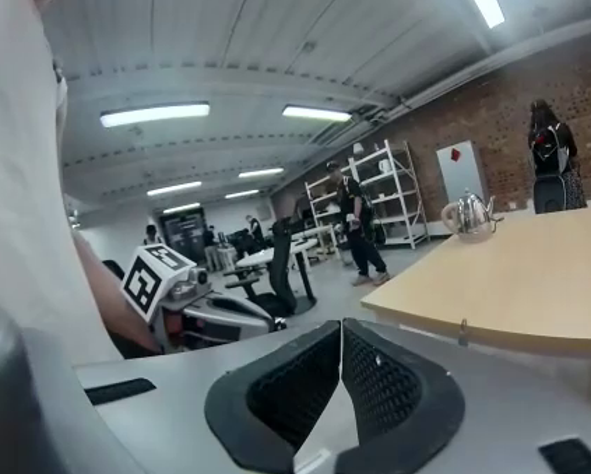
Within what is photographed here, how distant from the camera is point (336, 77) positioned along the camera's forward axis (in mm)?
2417

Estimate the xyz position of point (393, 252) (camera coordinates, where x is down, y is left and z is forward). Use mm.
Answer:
(287, -1683, 3404)

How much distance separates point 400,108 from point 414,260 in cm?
253.1

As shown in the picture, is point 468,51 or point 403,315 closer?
point 403,315

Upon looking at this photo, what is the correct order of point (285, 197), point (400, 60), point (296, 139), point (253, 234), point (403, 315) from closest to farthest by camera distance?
1. point (403, 315)
2. point (400, 60)
3. point (296, 139)
4. point (253, 234)
5. point (285, 197)

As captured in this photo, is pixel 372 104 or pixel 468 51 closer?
pixel 468 51

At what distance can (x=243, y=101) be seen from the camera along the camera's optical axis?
8.834ft

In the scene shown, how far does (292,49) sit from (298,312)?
2.895 metres

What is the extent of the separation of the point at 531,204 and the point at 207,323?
365.3cm

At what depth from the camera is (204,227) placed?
5387 mm

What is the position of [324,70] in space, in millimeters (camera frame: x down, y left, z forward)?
(-2124, -288, 2241)

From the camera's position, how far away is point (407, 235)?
3508mm

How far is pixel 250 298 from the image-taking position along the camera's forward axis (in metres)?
1.503

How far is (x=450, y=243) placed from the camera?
0.788 meters

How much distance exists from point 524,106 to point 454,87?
1.087m

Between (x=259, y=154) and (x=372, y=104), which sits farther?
(x=259, y=154)

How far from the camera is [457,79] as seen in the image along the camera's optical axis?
76.89 inches

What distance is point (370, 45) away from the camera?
1791mm

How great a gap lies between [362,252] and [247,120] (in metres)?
2.796

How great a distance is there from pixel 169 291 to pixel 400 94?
420.1cm

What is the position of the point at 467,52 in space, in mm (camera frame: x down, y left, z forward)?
(-2583, -2240, 1674)

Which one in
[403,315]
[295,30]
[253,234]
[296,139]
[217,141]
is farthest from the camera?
[253,234]

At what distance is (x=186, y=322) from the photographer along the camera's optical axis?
0.800 ft
